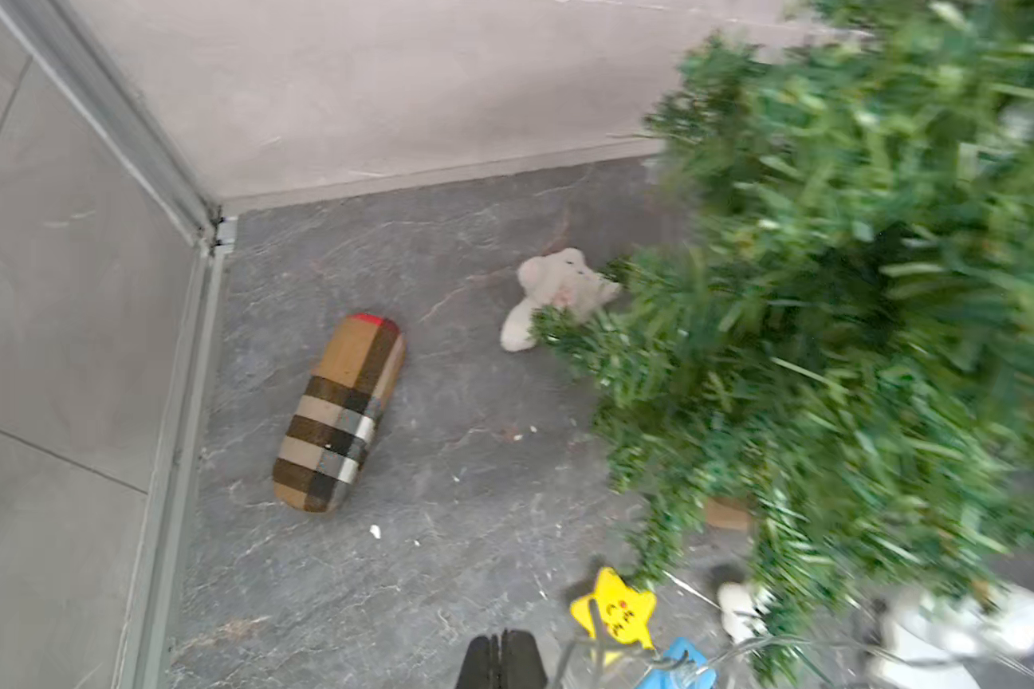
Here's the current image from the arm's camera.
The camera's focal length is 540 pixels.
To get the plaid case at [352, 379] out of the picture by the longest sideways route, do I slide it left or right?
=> right
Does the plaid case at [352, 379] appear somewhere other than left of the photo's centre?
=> no
